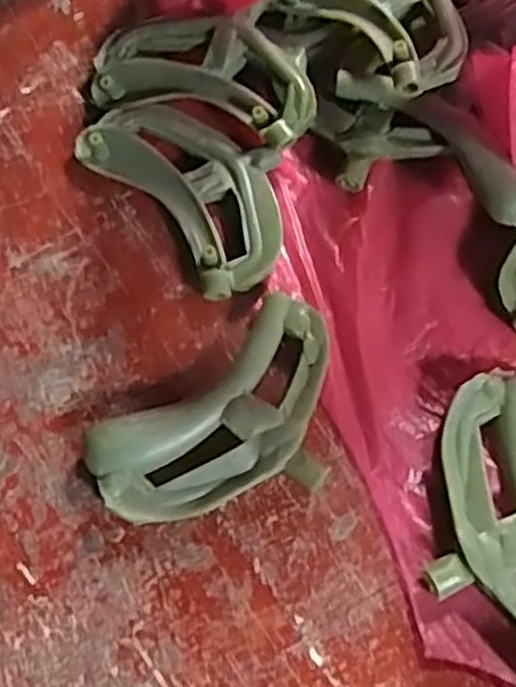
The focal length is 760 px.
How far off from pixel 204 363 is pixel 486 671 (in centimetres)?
9.0

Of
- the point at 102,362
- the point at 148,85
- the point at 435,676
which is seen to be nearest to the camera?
the point at 435,676

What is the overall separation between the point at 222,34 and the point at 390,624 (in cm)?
15.2

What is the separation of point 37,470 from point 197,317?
0.05 metres

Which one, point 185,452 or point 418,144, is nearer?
point 185,452

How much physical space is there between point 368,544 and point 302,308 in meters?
0.06

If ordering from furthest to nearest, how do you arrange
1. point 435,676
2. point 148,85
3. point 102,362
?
1. point 148,85
2. point 102,362
3. point 435,676

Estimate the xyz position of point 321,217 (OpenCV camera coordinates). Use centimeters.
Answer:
(1.7, -3.4, 20.2)

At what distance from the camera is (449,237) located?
0.663 feet

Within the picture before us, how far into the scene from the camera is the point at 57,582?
0.17m

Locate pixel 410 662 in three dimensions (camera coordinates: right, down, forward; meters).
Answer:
(0.032, 0.067, 0.167)

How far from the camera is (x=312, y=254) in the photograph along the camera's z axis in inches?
7.79

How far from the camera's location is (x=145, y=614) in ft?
0.55

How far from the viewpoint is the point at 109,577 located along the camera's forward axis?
17.0cm

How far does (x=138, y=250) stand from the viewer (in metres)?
0.20

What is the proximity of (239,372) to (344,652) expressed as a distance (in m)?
0.06

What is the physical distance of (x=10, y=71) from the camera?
0.22 metres

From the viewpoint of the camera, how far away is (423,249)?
0.655 feet

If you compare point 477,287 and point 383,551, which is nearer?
point 383,551

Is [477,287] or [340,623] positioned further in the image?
[477,287]

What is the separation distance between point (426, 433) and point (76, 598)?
0.287 ft

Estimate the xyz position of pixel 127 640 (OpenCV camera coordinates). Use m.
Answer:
(-0.028, 0.062, 0.165)

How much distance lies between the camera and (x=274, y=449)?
0.570 ft
